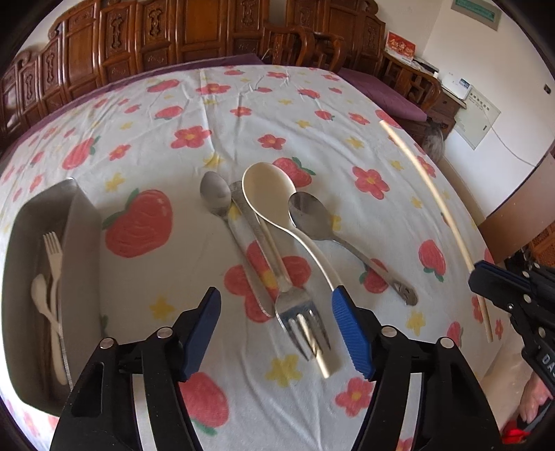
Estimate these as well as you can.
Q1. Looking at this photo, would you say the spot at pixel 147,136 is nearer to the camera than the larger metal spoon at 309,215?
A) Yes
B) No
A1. B

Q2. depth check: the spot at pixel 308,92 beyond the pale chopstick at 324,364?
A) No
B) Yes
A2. B

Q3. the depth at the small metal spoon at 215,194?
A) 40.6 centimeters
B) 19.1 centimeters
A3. B

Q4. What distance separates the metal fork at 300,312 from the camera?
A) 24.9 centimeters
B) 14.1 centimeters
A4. B

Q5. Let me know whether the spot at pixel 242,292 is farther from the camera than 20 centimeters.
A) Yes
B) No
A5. B

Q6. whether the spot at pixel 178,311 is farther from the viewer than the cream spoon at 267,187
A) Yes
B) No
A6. B

